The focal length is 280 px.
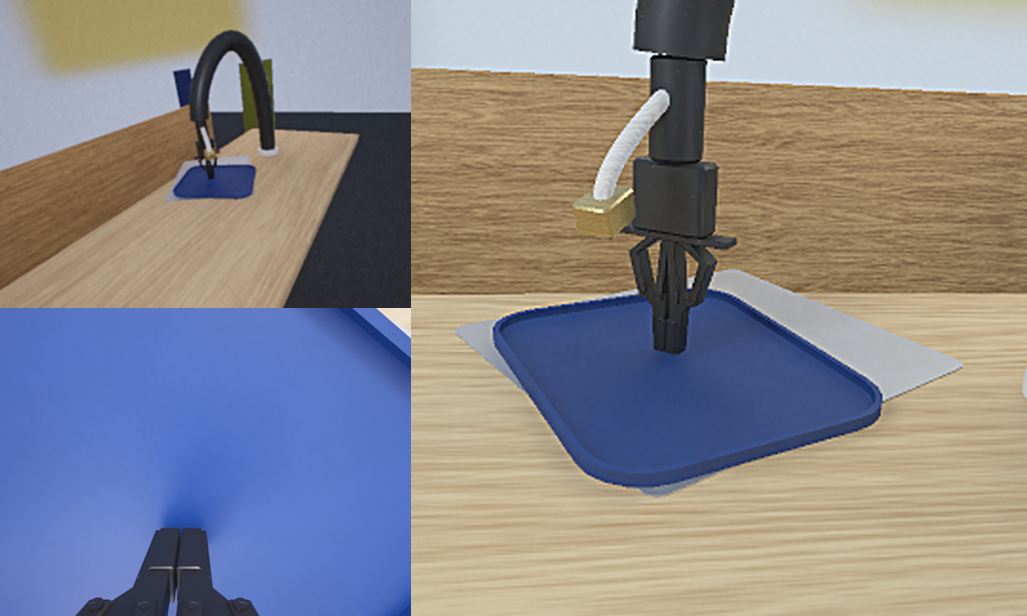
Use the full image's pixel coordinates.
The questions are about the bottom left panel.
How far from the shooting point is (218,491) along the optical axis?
0.131 m

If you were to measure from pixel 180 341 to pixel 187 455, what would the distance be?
4.8 cm

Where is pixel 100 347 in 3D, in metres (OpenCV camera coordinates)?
(-0.043, -0.047, 0.115)

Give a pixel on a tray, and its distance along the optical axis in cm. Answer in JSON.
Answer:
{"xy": [210, 453], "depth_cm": 12.7}

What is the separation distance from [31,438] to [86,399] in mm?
32

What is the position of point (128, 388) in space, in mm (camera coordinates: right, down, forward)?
(-33, -31, 119)

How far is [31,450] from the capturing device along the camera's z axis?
0.417 feet

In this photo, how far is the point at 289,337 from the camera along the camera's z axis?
0.113 m

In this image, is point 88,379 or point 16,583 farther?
point 16,583

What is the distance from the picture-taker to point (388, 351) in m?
0.114

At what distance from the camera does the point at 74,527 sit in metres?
0.137

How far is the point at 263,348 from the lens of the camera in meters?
0.115

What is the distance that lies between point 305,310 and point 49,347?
10.5cm

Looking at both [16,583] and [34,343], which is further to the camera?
[16,583]

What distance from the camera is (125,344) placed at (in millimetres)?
115

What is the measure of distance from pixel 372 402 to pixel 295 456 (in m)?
0.040

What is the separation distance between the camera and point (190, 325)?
113mm
